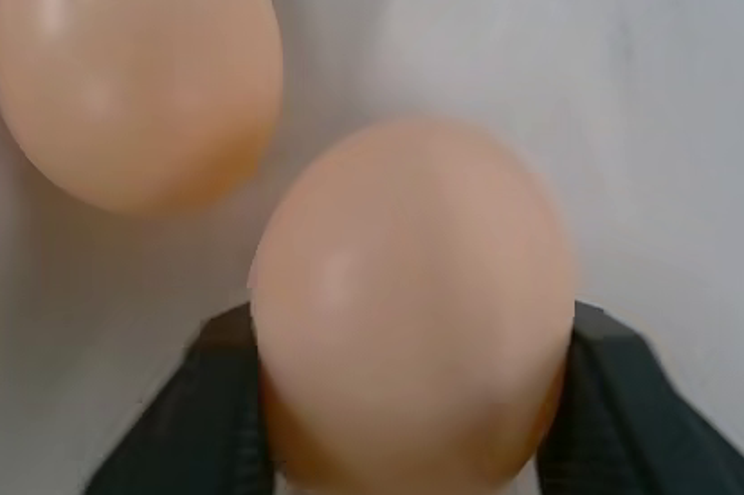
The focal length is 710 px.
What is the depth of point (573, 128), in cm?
12.9
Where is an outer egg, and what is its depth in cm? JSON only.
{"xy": [409, 314], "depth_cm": 6.9}
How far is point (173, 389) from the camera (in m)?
0.07
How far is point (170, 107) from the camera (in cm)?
9.1
